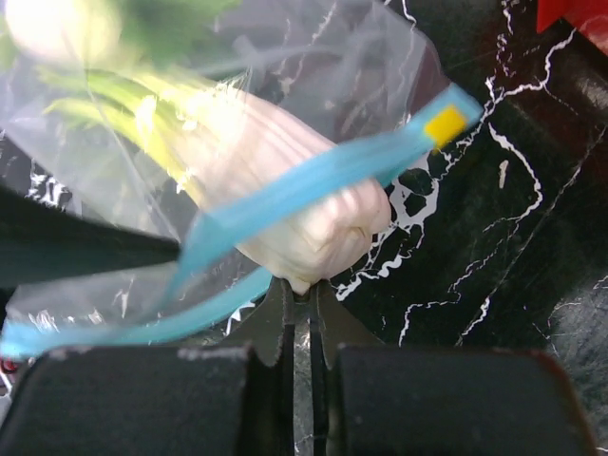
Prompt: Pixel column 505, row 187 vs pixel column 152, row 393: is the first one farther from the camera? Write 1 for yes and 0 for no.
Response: 1

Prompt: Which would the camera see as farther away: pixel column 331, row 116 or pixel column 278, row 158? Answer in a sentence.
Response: Between pixel column 331, row 116 and pixel column 278, row 158, the object deeper in the scene is pixel column 331, row 116.

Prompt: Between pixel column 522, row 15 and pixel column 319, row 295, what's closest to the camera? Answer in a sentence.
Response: Between pixel column 522, row 15 and pixel column 319, row 295, the lens is nearest to pixel column 319, row 295.

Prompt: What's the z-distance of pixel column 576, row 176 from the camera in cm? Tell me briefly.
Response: The scene depth at pixel column 576, row 176 is 13.9 cm.

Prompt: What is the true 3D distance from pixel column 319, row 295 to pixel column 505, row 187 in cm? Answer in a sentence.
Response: Between pixel column 319, row 295 and pixel column 505, row 187, the distance is 9.4 cm.

